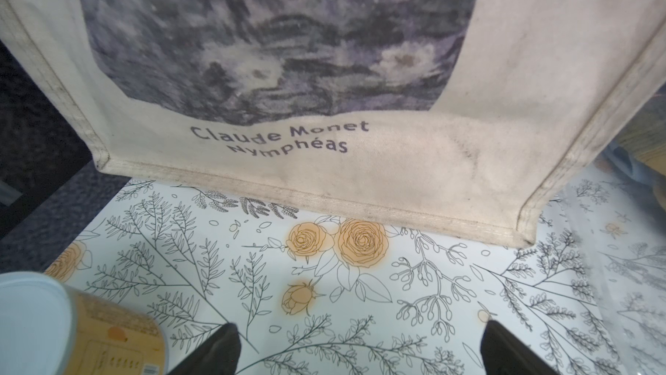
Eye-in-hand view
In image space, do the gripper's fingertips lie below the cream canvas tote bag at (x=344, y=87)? Yes.
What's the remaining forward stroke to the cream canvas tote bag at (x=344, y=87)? ~0.053 m.
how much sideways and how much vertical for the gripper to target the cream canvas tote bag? Left 0.005 m; up 0.077 m.
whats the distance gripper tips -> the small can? ~0.105 m.
